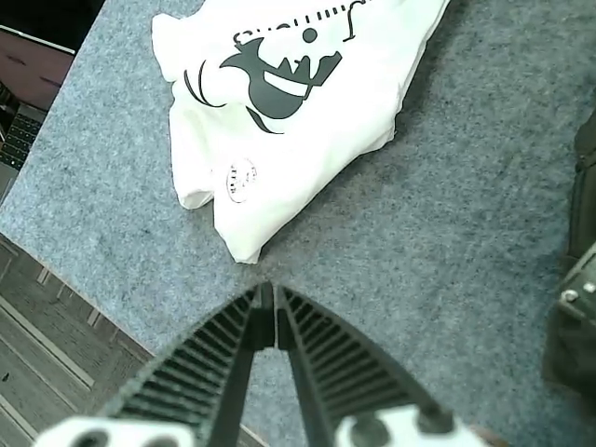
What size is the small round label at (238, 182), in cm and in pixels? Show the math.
Actual size ≈ 2.3 cm
Endpoints: (231, 198), (249, 161)
Size in the image = √((249 − 231)² + (198 − 161)²) = 41 px
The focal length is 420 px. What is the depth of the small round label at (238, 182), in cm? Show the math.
Distance from the camera = focal length × actual size ÷ size in the image = 420 × 2.3 ÷ 41 = 23.6 cm
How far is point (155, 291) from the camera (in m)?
0.272
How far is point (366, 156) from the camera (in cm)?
24.9
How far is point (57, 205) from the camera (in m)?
0.298
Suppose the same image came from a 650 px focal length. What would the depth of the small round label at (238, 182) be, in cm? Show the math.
Distance from the camera = focal length × actual size ÷ size in the image = 650 × 2.3 ÷ 41 = 36.5 cm
